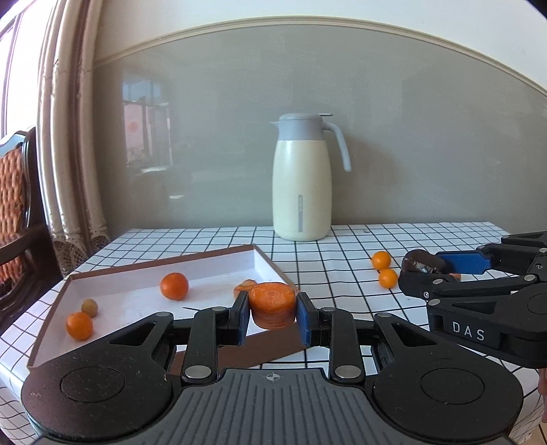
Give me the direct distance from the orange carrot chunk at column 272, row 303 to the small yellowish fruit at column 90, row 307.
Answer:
32 centimeters.
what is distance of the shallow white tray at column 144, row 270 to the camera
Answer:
38 centimeters.
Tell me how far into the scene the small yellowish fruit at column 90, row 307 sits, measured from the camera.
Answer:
29 centimeters.
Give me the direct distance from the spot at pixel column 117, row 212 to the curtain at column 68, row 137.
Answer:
29 centimeters.
